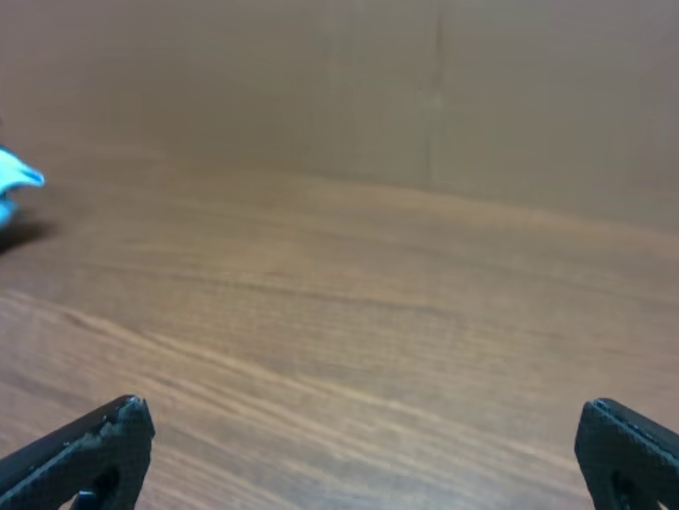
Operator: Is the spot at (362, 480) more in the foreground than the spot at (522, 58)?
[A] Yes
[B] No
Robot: A
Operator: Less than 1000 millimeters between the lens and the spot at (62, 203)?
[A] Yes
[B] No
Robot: A
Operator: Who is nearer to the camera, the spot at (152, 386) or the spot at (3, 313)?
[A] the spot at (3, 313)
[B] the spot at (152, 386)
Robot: B
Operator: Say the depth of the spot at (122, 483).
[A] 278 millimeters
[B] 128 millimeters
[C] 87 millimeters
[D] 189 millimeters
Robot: C
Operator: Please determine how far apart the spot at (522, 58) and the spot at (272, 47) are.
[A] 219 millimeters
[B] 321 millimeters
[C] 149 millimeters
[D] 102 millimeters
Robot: B
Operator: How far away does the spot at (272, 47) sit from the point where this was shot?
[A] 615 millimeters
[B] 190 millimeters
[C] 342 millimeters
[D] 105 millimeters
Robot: A
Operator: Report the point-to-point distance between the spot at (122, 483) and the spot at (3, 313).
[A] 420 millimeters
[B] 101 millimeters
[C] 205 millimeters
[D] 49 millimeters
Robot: A
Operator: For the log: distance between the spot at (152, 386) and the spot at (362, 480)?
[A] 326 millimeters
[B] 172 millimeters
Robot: B
